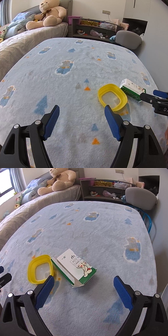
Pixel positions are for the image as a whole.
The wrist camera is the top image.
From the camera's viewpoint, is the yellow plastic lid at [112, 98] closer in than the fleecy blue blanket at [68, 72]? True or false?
true
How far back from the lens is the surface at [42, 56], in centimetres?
It's 30.9 centimetres away.
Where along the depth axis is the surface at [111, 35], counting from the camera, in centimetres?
Roughly 127.8 centimetres.
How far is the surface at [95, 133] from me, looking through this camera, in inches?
About 5.3 inches from the camera.
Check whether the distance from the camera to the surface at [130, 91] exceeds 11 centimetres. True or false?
true
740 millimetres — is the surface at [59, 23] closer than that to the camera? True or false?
false
